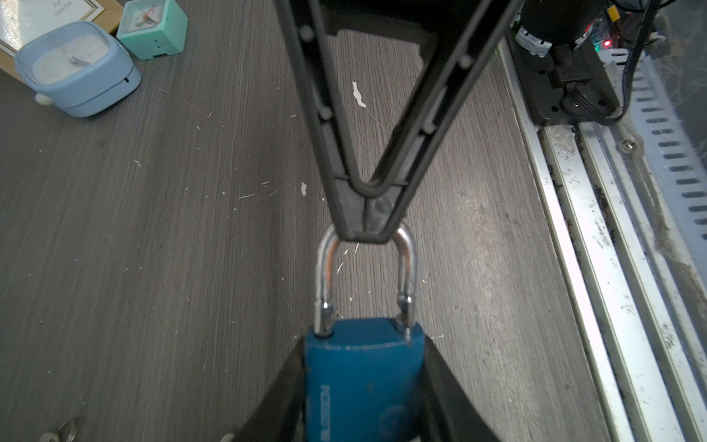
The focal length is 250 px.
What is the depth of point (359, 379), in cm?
7.4
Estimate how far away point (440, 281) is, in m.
0.202
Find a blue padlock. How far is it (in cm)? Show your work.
Pixel: (364, 356)
Edge pixels: (309, 332), (423, 332)
Apparent size = 423 - 309 = 114 px
Real size ≈ 3.6 cm
Distance = focal length * real size / apparent size = 250 * 3.6 / 114 = 7.9 cm
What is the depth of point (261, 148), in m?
0.256
